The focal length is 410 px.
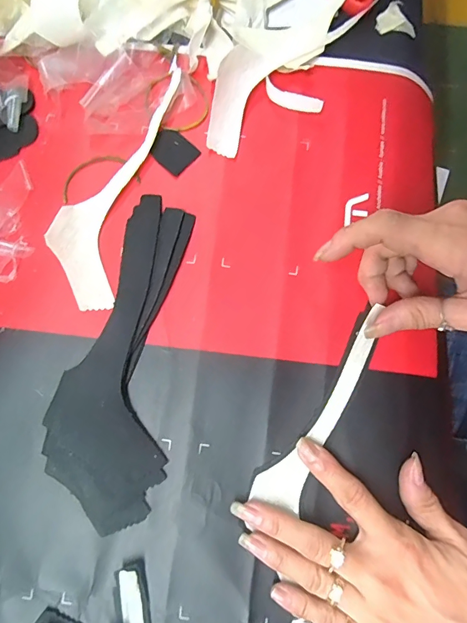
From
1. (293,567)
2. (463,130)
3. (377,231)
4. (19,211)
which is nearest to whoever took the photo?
(377,231)

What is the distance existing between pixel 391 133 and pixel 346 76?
5.5cm

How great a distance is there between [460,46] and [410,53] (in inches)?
6.31

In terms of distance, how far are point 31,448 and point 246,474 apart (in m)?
0.136

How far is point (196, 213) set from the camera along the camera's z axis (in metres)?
0.292

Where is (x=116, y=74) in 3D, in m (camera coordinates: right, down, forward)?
(-0.082, -0.165, 0.287)

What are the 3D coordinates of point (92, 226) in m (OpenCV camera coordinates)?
(-0.098, -0.059, 0.285)

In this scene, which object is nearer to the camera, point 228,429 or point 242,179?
point 228,429

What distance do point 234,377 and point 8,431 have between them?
148 mm

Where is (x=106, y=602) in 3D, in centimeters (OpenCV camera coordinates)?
(-7.6, 17.5, 24.7)

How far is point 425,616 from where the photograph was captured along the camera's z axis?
0.216m

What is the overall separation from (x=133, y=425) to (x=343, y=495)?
0.135 meters

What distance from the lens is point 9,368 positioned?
27.0cm

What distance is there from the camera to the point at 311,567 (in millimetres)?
238

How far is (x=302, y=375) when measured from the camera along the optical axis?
0.273 m

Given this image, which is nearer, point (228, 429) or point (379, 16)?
point (228, 429)

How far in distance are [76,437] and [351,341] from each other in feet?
0.612

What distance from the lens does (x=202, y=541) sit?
0.254 metres

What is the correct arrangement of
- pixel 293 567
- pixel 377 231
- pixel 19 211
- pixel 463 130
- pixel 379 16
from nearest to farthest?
pixel 377 231 → pixel 293 567 → pixel 19 211 → pixel 379 16 → pixel 463 130

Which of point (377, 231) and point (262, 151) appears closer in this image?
point (377, 231)

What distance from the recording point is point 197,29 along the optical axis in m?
0.294

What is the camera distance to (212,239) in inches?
11.37

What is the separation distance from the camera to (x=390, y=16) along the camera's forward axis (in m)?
0.318
